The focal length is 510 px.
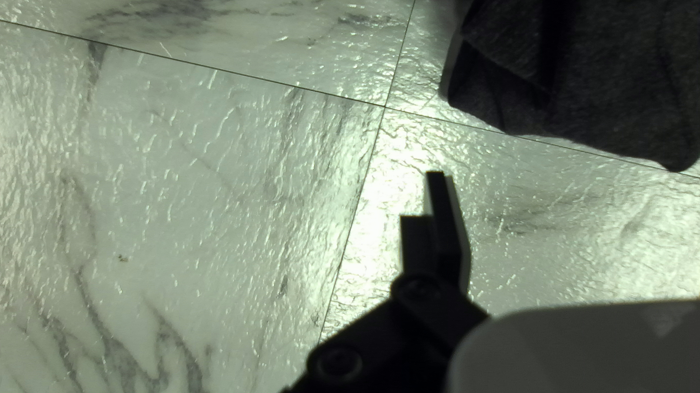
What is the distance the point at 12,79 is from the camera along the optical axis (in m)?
0.21

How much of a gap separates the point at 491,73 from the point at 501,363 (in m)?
0.19

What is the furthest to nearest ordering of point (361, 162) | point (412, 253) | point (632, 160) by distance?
point (632, 160)
point (361, 162)
point (412, 253)

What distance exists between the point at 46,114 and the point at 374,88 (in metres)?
0.14

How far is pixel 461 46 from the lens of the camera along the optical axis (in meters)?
0.24

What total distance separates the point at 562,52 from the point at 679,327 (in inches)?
6.62

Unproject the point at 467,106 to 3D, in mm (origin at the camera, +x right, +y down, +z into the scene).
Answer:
(59, -45, 253)

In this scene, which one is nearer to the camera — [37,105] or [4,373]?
[37,105]

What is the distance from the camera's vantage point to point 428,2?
24.4 centimetres

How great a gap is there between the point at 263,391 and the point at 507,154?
20.1 cm

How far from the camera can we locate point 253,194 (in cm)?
25.6

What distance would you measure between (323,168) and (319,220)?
0.03 metres

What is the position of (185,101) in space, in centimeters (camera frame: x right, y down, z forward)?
(-7.3, -4.2, 23.1)

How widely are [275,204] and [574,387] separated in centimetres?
21.0

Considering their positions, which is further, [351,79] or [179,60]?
[351,79]

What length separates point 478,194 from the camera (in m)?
0.30

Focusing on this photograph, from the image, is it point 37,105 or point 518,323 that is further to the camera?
point 37,105

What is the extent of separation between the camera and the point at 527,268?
0.33m

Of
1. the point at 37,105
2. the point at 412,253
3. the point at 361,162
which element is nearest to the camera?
the point at 412,253

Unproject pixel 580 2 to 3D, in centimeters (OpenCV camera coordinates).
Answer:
(9.3, -7.9, 20.0)

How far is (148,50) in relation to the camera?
0.717 ft

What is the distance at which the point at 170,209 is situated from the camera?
0.25 metres

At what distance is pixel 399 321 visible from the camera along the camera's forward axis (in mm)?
99
